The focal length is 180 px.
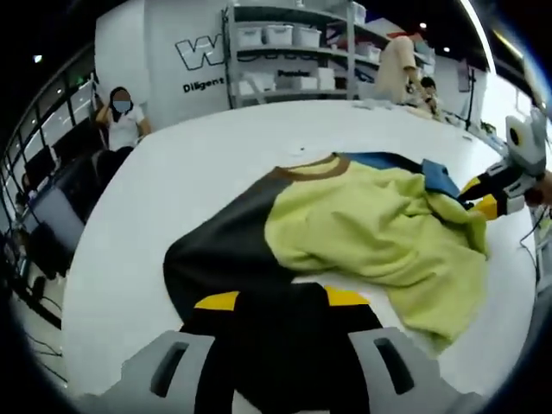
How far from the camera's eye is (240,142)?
40.5cm

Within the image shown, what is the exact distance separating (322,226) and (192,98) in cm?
245.7

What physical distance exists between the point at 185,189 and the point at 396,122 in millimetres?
789

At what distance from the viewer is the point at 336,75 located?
226.5 centimetres

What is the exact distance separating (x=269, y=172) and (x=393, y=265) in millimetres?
212

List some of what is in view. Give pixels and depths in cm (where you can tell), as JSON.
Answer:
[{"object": "white table", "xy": [189, 164], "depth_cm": 33.9}, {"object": "standing person", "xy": [401, 69]}, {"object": "seated person", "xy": [123, 112]}]

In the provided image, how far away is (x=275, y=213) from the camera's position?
19.6cm

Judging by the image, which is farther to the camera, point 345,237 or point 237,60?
point 237,60

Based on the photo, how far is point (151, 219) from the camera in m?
0.221

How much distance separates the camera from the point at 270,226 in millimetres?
187

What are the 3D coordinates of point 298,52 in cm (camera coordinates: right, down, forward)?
(30.8, -221.8, 192.3)

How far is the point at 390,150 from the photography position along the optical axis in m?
0.349

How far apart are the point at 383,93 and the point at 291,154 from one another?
4.247 ft

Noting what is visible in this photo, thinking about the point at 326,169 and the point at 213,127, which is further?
the point at 213,127

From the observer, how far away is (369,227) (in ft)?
0.427

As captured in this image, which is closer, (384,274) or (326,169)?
(384,274)

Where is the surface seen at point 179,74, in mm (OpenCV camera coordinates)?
(-1200, -1621, 1581)

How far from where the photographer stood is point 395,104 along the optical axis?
42.09 inches
